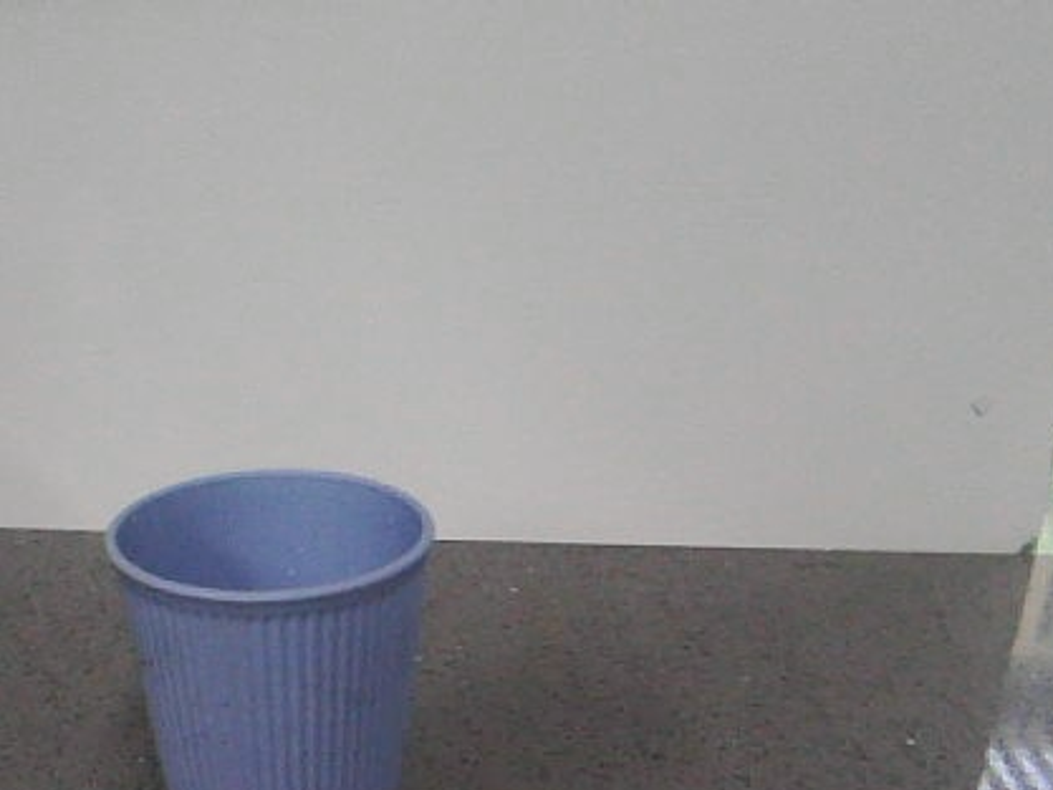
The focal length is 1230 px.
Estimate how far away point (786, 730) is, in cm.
41.8
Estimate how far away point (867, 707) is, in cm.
43.1
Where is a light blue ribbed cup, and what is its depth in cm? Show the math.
Position in the image: (286, 670)
Endpoints: (150, 719), (414, 653)
Size in the image = √((414 − 150)² + (719 − 653)²) = 272 px
True size ≈ 6.8 cm
Depth = focal length × true size ÷ size in the image = 1230 × 6.8 ÷ 272 = 30.8 cm
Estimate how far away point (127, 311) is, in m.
0.54
